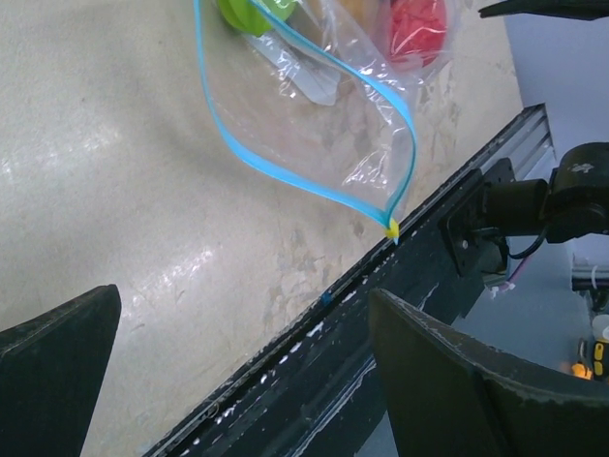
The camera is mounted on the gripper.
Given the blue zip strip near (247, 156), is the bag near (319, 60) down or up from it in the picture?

Up

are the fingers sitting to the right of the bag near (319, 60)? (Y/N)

N

